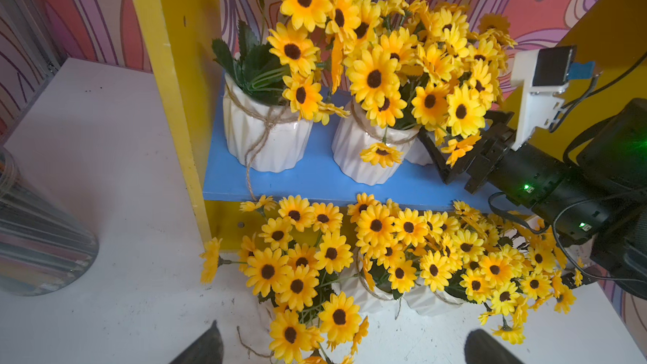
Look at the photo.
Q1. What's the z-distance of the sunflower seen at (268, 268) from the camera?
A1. Around 0.205 metres.

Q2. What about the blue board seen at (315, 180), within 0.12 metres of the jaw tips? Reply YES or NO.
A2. NO.

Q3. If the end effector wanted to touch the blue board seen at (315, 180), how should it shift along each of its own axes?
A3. Left 0.032 metres; down 0.021 metres; forward 0.206 metres.

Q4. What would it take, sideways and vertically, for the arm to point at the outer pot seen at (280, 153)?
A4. Left 0.063 metres; up 0.016 metres.

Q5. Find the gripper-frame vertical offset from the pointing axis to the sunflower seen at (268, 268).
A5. Down 0.050 metres.

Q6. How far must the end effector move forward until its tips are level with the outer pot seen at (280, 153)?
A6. Around 0.185 metres.

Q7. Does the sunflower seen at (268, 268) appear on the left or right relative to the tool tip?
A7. Left.

